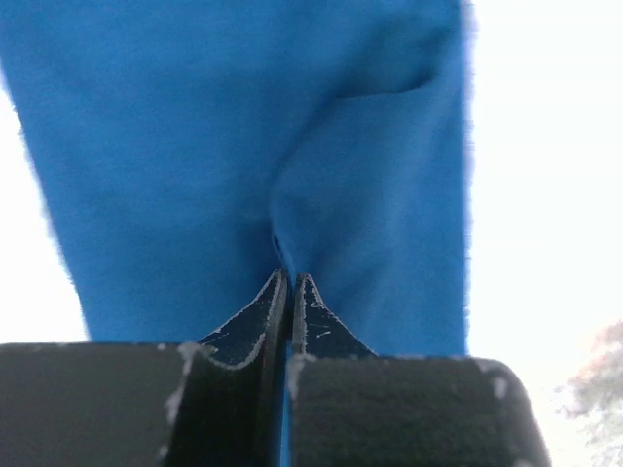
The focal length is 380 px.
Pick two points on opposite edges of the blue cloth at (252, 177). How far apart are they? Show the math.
True size ~ 18.8 cm
Edges: (39, 177), (463, 177)
Size in the image = 463 - 39 = 424 px
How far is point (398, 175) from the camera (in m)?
0.174
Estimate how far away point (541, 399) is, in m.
0.290
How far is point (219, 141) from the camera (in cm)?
15.4
